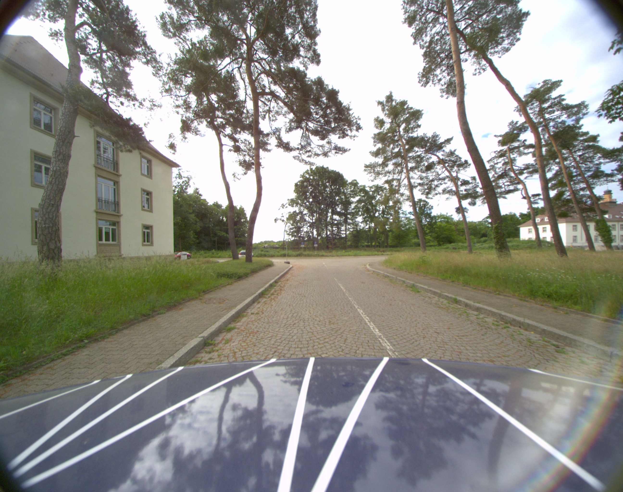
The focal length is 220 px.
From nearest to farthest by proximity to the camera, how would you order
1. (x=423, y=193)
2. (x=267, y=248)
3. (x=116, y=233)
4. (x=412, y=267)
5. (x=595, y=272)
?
1. (x=595, y=272)
2. (x=412, y=267)
3. (x=116, y=233)
4. (x=423, y=193)
5. (x=267, y=248)

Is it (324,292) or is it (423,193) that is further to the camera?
(423,193)

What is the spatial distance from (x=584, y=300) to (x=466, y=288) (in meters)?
3.09

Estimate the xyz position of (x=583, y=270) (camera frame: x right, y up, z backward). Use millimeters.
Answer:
(9349, -775, -7557)

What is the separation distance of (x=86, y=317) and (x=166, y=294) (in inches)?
80.9

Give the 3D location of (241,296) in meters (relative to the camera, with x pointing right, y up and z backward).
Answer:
(-2.45, -1.66, -7.49)

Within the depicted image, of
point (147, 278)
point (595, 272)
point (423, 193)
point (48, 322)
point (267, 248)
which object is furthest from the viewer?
point (267, 248)

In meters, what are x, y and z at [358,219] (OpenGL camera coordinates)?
(16.07, 10.01, -76.82)

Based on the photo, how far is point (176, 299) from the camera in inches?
243

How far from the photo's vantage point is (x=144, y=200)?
22048 mm

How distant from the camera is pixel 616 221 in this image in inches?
2976

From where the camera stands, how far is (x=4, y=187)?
12.0m

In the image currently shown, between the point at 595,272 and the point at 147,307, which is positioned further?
the point at 595,272

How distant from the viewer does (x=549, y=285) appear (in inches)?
227

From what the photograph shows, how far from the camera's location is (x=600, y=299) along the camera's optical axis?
4.83 m

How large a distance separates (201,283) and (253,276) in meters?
4.62

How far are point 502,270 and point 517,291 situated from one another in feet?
6.57

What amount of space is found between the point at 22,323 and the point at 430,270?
1329 cm

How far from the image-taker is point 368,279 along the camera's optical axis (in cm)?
1175

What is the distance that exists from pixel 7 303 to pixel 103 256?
18399 millimetres

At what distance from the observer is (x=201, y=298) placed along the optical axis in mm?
6986

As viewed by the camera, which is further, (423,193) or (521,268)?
(423,193)

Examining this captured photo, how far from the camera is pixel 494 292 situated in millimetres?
6836
